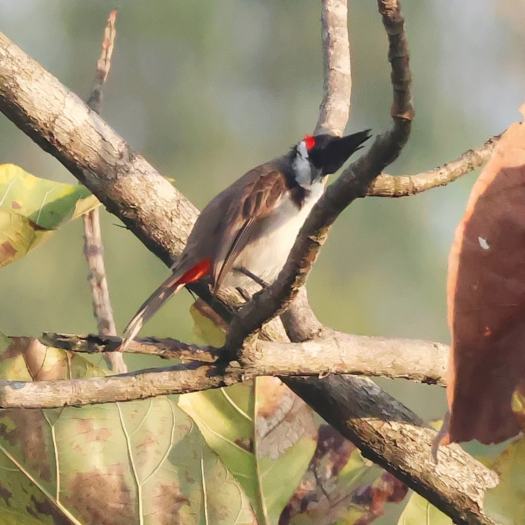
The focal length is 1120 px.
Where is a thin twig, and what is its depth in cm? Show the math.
Location: (95, 218)
Opposite edges: (111, 13), (116, 373)
Span in the image = sqrt((116 - 111)^2 + (373 - 13)^2) = 360 px
Real span ≈ 21.3 cm
Distance = focal length * real span / span in the image = 1120 * 21.3 / 360 = 66.3 cm
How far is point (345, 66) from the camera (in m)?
0.708
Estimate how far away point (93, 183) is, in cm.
58.0
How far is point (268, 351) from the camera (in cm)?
50.3
